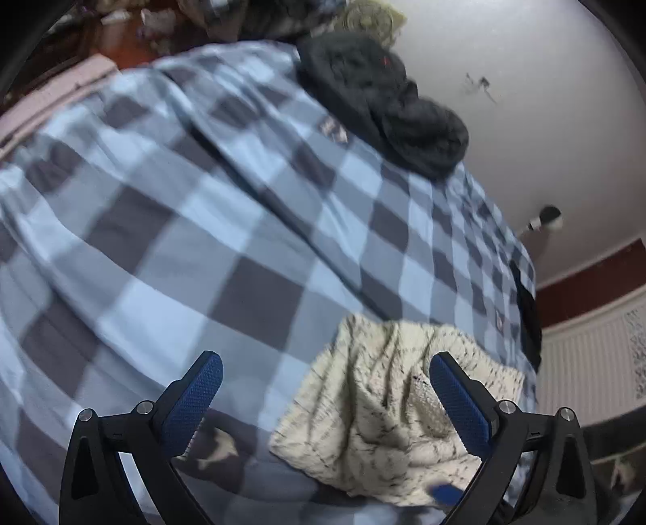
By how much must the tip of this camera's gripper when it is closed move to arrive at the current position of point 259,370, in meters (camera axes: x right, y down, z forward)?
(-0.061, 0.046, 0.077)

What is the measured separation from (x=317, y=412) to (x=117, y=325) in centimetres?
18.2

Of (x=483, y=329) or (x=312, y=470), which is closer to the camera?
(x=312, y=470)

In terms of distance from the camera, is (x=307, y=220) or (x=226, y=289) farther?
(x=307, y=220)

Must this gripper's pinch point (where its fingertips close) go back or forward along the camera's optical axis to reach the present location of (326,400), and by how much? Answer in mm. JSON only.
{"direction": "forward", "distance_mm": 70}

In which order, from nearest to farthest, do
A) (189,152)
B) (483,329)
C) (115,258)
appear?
1. (115,258)
2. (189,152)
3. (483,329)

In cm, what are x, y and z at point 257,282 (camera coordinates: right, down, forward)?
(-6.9, 0.3, 23.9)

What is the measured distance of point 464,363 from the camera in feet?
0.669

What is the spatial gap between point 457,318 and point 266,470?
41.5 cm

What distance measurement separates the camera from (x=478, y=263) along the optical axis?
59.7 centimetres

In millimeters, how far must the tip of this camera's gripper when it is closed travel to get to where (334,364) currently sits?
105

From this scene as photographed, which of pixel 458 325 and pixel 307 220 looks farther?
pixel 458 325

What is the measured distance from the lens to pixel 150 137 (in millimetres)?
216

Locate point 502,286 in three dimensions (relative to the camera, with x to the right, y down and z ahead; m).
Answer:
(0.569, 0.019, 0.667)

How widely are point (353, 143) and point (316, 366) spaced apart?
42.0cm

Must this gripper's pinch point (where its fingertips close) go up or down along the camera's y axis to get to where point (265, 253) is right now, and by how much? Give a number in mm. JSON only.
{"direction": "up", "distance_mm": 63}

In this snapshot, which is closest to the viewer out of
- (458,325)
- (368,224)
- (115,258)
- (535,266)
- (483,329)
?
(115,258)

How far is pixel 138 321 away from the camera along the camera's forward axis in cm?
16.2

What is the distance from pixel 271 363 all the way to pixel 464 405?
0.181 meters

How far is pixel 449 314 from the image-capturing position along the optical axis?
1.377 feet

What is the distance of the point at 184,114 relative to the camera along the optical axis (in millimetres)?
240

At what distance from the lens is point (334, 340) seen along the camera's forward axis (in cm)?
26.3

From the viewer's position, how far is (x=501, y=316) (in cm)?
60.0

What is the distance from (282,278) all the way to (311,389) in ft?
0.379

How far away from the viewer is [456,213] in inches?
24.29

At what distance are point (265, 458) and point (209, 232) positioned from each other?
0.730 ft

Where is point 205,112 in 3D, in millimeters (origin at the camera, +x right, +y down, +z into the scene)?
(-176, -241, 267)
